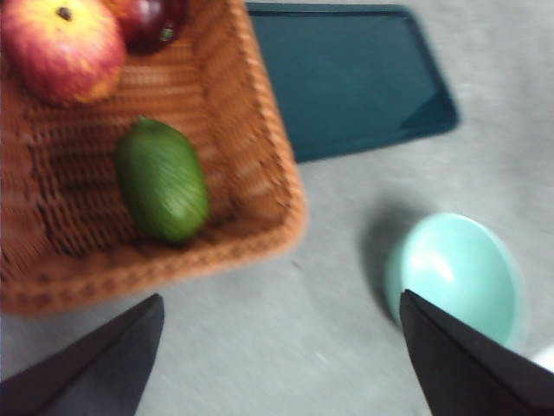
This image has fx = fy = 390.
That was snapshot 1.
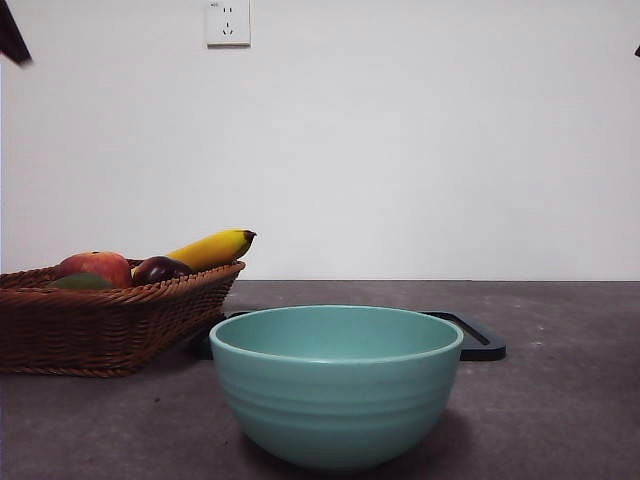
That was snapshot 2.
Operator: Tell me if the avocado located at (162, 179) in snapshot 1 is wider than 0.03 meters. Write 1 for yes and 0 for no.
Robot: 1
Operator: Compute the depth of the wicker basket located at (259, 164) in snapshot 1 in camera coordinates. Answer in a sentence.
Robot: I'd say 0.292 meters.
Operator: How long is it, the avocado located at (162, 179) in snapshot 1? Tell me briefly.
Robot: Best guess, 0.089 meters.
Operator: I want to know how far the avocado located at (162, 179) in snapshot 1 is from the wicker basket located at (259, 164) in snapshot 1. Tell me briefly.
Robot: 0.077 meters
